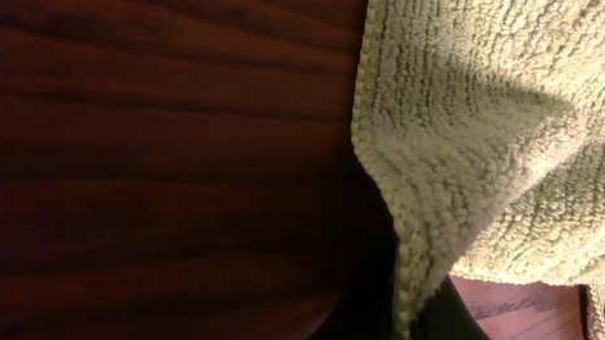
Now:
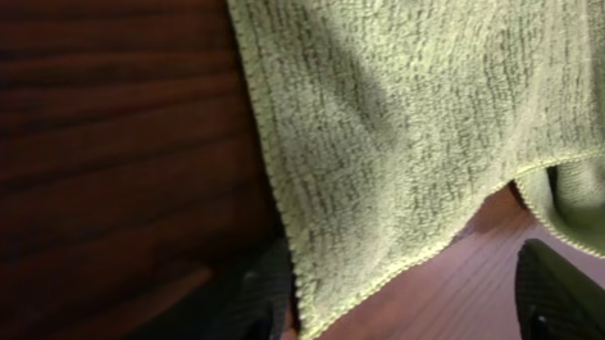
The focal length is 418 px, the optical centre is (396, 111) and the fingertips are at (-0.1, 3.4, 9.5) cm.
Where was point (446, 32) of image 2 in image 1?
[580, 73]
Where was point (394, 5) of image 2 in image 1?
[536, 31]
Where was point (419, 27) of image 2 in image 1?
[555, 63]
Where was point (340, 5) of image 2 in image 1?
[477, 14]
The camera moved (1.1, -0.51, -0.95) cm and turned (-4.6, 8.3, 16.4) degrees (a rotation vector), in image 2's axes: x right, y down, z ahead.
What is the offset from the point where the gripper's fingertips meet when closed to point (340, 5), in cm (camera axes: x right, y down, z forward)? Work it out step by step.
Same point in image 1: (477, 14)
Lens distortion: small
With the camera's turn undone = (477, 14) rotated by (4.6, -8.3, -16.4) degrees = (382, -31)
Parallax in x = 382 - 340 = 42 px
Pixels from centre = 382 - 396 = -14 px
Depth = (focal length * move right - pixels from centre * move ahead) / parallax = (418 * 1.1 - (-14) * (-0.95)) / 42 = (459.8 - 13.3) / 42 = 446.5 / 42 = 10.6 cm
Right of the camera = (x - centre x) * depth / focal length = (340 - 396) * 10.6 / 418 = -1.4 cm
Down from the camera = (y - centre y) * depth / focal length = (5 - 111) * 10.6 / 418 = -2.7 cm
From the fingertips = (right, down, depth) - fingertips = (-1.4, -2.7, 10.6) - (-0.1, 3.4, 9.5) = (-1.3, -6.1, 1.1) cm
Is that point where the fingertips would close? no
